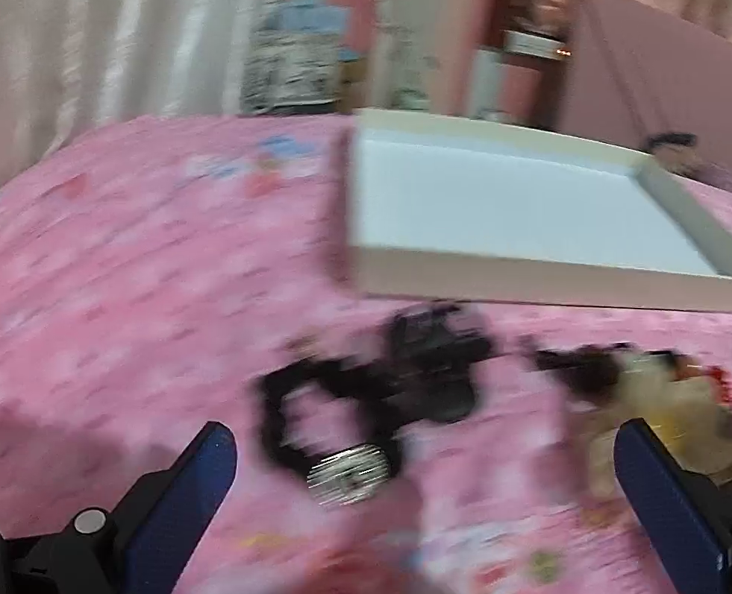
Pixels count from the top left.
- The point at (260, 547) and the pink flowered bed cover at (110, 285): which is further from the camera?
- the pink flowered bed cover at (110, 285)
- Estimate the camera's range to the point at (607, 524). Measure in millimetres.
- 156 mm
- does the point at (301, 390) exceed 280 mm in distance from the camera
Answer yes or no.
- no
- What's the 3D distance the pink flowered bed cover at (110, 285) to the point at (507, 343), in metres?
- 0.229 m
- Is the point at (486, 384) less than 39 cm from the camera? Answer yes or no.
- yes
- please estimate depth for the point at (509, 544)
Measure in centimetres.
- 15.2 cm
